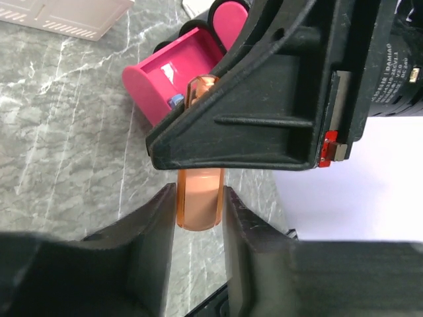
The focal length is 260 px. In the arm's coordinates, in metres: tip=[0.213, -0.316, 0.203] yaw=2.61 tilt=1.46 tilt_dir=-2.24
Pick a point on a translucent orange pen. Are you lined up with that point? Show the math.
Translucent orange pen: pixel (198, 206)
Going straight down, the gripper lands at: (200, 190)
Offset right in the picture ≈ -0.004 m
Offset up in the picture ≈ -0.011 m
Picture right, in the arm's axes = (cos(yaw), sin(yaw)) = (cos(2.61), sin(2.61)) = (-0.862, 0.507)
Picture up, in the arm's axes = (-sin(yaw), cos(yaw)) = (-0.507, -0.862)
Move = offset right × picture right + offset up × picture up = -0.004 × (-0.862, 0.507) + (-0.011) × (-0.507, -0.862) = (0.009, 0.007) m
Target = tip + move = (0.213, -0.316) + (0.009, 0.007) = (0.222, -0.309) m
Length of the move = √(0.009² + 0.007²) = 0.011 m
Lined up (within 0.02 m)? 0.011 < 0.02, so yes
